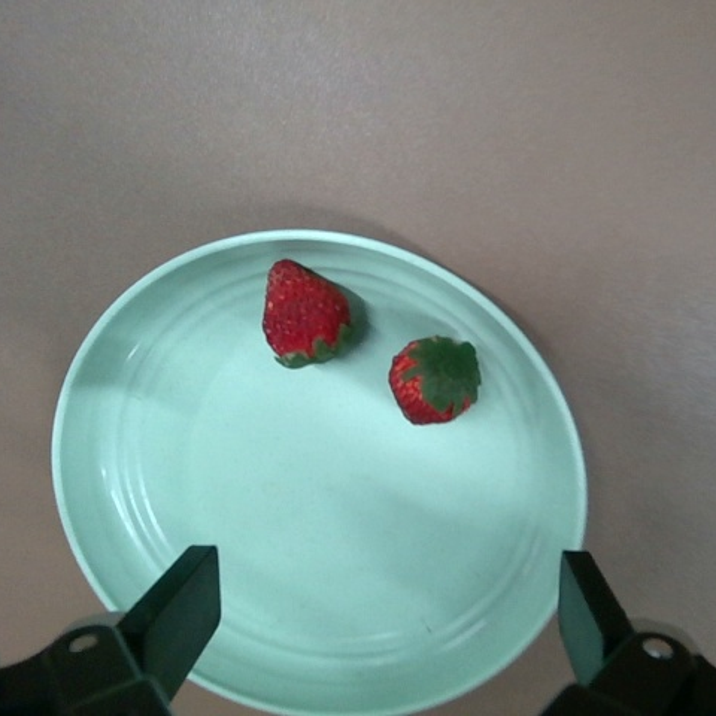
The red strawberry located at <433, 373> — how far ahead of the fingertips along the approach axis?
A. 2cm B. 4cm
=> B. 4cm
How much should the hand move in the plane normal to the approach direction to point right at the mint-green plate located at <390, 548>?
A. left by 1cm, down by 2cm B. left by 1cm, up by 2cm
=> A. left by 1cm, down by 2cm
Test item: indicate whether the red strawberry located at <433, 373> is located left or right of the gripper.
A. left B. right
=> B. right
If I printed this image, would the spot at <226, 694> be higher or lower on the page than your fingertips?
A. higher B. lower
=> B. lower
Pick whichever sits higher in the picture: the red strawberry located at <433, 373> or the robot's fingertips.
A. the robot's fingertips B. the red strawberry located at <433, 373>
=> B. the red strawberry located at <433, 373>
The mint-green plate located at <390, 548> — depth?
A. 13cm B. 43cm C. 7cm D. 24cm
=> D. 24cm
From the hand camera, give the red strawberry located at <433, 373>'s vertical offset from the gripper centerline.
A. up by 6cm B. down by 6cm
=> A. up by 6cm
